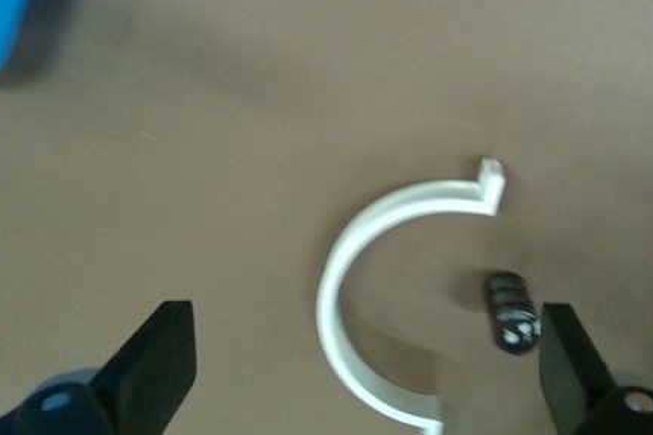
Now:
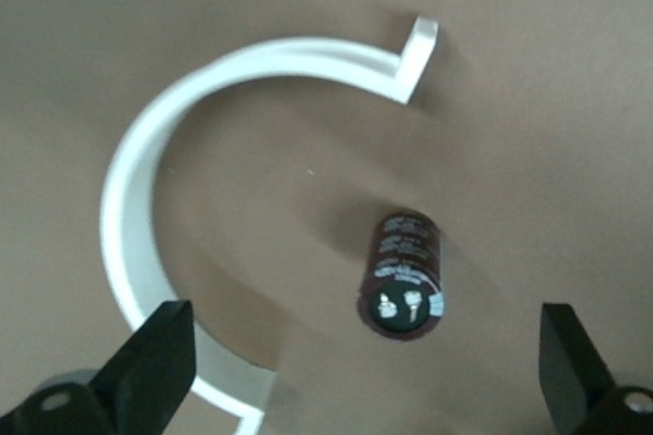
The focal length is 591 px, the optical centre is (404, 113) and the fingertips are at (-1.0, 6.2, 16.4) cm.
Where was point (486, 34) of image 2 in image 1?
[528, 159]
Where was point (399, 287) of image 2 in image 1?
[513, 322]
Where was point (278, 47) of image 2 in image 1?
[403, 196]
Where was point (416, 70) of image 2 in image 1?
[495, 196]
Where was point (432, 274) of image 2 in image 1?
[531, 310]
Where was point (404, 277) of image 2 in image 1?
[515, 316]
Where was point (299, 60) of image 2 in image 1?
[419, 204]
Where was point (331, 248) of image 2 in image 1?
[458, 306]
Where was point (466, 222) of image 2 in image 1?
[541, 271]
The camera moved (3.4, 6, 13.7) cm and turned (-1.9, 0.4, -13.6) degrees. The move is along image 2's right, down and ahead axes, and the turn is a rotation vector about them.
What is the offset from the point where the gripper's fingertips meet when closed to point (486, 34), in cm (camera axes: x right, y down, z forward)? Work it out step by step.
In image 1: (528, 159)
Lens distortion: small
Without the rotation = (528, 159) rotated by (1.9, -0.4, 13.6) degrees = (511, 167)
Shift in y = 167 - 34 = 133 px
Pixels from centre = 167 - 113 = 54 px
Depth = (focal length × move down - pixels from centre × move ahead) / shift = (591 × 6 - 54 × 13.7) / 133 = (3546 - 739.8) / 133 = 2806.2 / 133 = 21.1 cm
Right of the camera = (x - centre x) × depth / focal length = (486 - 404) × 21.1 / 591 = 2.9 cm
Down from the camera = (y - centre y) × depth / focal length = (34 - 113) × 21.1 / 591 = -2.8 cm
From the fingertips = (right, down, depth) - fingertips = (2.9, -2.8, 21.1) - (-1.0, 6.2, 16.4) = (3.9, -9.0, 4.7) cm
If I closed now, would that point be between the fingertips? no
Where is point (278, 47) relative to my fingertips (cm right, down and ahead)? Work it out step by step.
In image 1: (403, 196)
Lens distortion: small
Without the rotation = (403, 196) rotated by (1.9, -0.4, 13.6) degrees = (382, 173)
Shift in y = 173 - 47 = 126 px
Pixels from centre = 173 - 113 = 60 px
Depth = (focal length × move down - pixels from centre × move ahead) / shift = (591 × 6 - 60 × 13.7) / 126 = (3546 - 822) / 126 = 2724 / 126 = 21.6 cm
Right of the camera = (x - centre x) × depth / focal length = (278 - 404) × 21.6 / 591 = -4.6 cm
Down from the camera = (y - centre y) × depth / focal length = (47 - 113) × 21.6 / 591 = -2.4 cm
From the fingertips = (right, down, depth) - fingertips = (-4.6, -2.4, 21.6) - (-1.0, 6.2, 16.4) = (-3.6, -8.6, 5.2) cm
If I closed now, would that point be between the fingertips? no
